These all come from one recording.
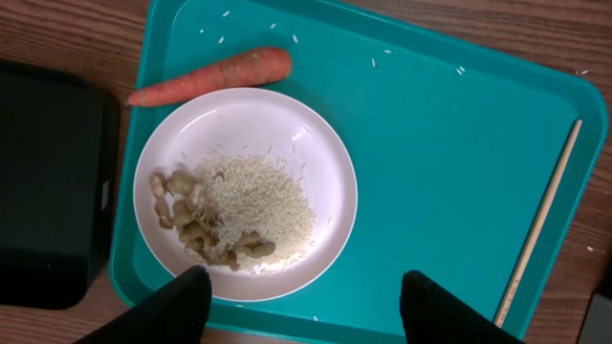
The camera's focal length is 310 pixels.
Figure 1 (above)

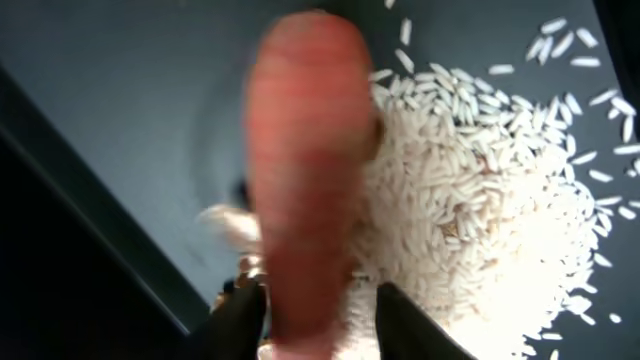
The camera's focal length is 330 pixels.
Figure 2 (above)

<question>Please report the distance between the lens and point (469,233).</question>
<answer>~9.5 cm.</answer>
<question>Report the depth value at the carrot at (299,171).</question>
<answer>~7.5 cm.</answer>
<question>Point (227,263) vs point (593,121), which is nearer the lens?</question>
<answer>Point (593,121).</answer>
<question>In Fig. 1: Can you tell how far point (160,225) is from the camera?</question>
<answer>~26.6 cm.</answer>
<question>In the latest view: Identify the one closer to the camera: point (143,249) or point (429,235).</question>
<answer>Point (429,235).</answer>
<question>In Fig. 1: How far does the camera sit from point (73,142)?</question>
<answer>~25.6 cm.</answer>
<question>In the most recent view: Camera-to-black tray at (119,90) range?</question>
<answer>~9.9 cm.</answer>
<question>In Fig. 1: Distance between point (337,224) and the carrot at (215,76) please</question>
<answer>~15.9 cm.</answer>
